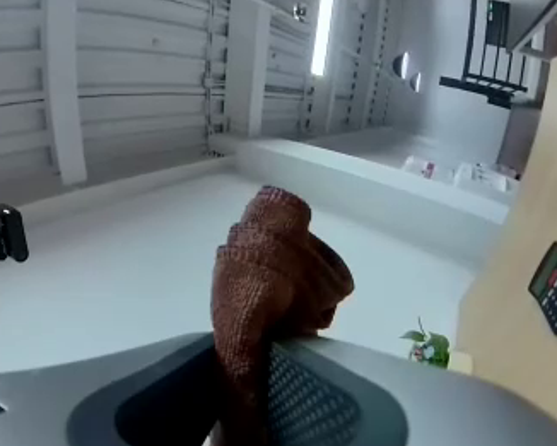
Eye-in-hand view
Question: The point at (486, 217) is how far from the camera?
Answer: roughly 1.28 metres

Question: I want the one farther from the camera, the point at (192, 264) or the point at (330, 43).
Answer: the point at (330, 43)

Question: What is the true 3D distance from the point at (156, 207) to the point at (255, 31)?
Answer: roughly 1.69 metres

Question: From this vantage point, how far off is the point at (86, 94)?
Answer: roughly 1.28 metres

